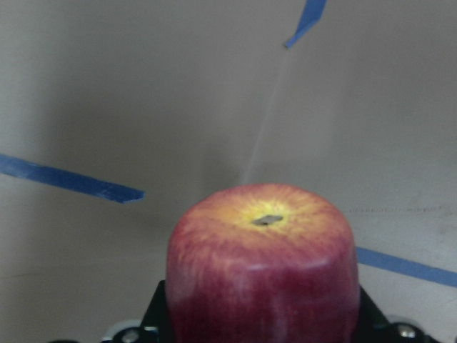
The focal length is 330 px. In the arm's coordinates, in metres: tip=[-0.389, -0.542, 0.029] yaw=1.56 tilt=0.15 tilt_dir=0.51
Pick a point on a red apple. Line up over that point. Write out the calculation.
Red apple: pixel (262, 271)
Spot straight below the gripper: (247, 258)
Gap right in the image ≈ -0.003 m
Gap up in the image ≈ 0.029 m (measured parallel to the ground, though from here the point appears below the landing spot)
Image right, in the arm's axes = (cos(yaw), sin(yaw)) = (cos(1.56), sin(1.56)) = (0.011, 1.000)
Image up, in the arm's axes = (-sin(yaw), cos(yaw)) = (-1.000, 0.011)
Move = gap right * image right + gap up * image up = -0.003 * (0.011, 1.000) + 0.029 * (-1.000, 0.011) = (-0.029, -0.003) m
Target = tip + move = (-0.389, -0.542) + (-0.029, -0.003) = (-0.418, -0.545) m
Length of the move = sqrt((-0.029)^2 + (-0.003)^2) = 0.029 m
Lined up before the move (within 0.02 m)? 0.029 >= 0.02, so no
